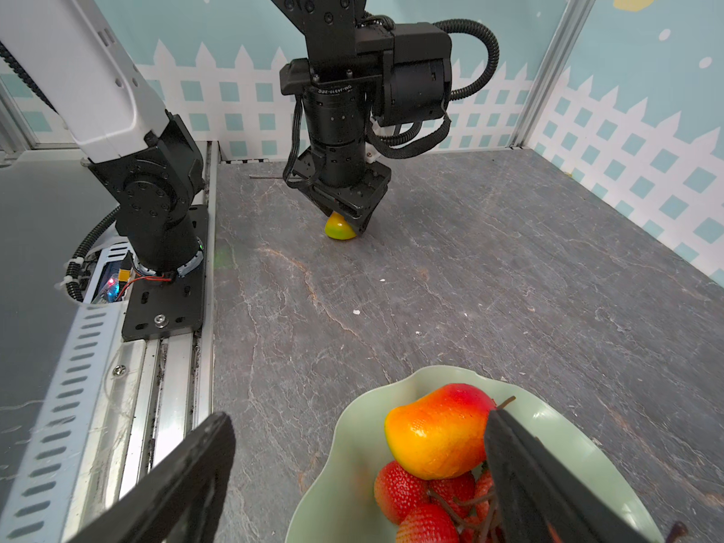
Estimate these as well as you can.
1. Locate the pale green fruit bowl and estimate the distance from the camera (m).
(x=356, y=446), 0.224 metres
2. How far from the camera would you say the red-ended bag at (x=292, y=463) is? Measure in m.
The camera can't see the red-ended bag from here.
